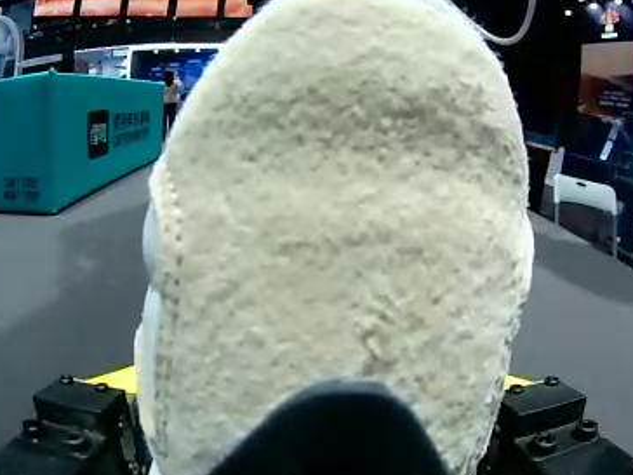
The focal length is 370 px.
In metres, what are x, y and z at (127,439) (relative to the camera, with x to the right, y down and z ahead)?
(-0.044, 0.047, 0.068)

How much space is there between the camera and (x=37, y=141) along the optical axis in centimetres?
26.9

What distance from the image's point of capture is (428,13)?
0.053 m

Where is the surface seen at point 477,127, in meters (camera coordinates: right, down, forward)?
(0.027, -0.018, 0.055)

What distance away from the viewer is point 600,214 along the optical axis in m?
1.548

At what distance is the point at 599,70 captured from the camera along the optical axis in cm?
308.3

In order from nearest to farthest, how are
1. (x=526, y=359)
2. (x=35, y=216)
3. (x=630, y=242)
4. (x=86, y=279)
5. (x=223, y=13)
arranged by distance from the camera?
(x=526, y=359) < (x=86, y=279) < (x=35, y=216) < (x=630, y=242) < (x=223, y=13)

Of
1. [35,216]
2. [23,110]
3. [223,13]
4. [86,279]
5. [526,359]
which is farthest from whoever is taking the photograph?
[223,13]

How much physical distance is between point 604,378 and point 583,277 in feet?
0.530

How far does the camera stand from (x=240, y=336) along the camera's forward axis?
2.07 inches

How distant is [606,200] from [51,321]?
213.1 cm

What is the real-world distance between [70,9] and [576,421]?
6845mm

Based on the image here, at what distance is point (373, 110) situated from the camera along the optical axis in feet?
0.175

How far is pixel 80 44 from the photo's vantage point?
4440 mm

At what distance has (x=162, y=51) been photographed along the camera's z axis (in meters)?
4.987

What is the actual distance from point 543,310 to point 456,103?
214mm

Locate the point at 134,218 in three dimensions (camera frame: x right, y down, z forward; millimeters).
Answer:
(-170, -18, 315)

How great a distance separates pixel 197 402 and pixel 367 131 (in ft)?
0.164

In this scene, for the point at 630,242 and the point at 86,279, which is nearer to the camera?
the point at 86,279

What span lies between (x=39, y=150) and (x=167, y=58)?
5.920 meters

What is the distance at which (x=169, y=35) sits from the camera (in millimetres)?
4932

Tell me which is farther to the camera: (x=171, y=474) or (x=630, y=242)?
(x=630, y=242)
